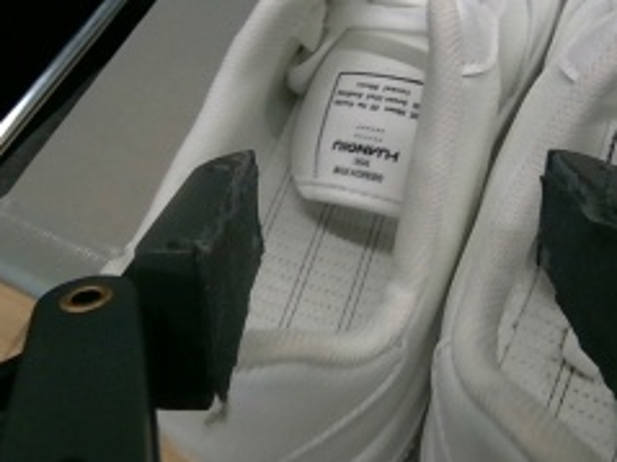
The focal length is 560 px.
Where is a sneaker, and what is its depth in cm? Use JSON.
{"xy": [385, 58], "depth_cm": 18.8}
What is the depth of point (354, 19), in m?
0.191
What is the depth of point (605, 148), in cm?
15.9
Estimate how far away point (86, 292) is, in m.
0.069
